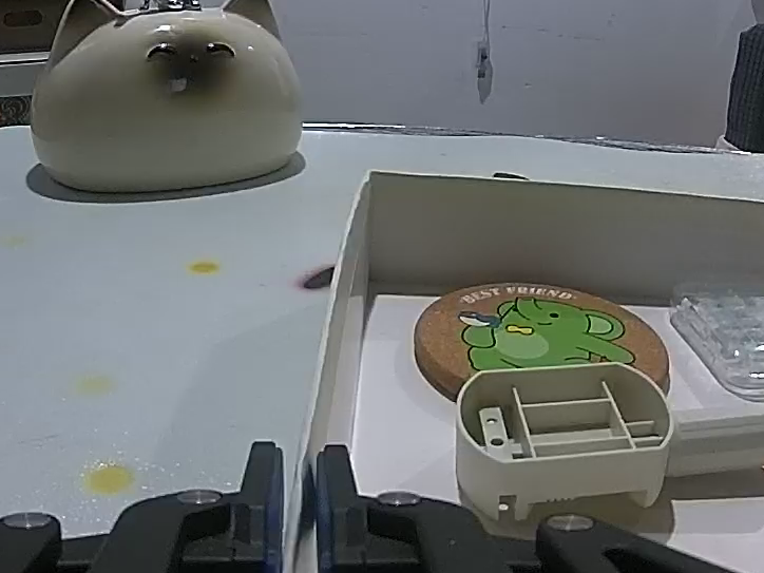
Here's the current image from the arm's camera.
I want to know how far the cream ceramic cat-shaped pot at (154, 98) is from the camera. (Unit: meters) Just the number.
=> 0.450
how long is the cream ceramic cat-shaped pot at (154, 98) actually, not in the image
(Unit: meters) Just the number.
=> 0.168
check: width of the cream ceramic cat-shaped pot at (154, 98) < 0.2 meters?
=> Yes
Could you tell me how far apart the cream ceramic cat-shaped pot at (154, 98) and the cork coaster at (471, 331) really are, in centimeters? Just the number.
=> 25.0
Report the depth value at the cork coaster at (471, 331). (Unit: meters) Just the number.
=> 0.296
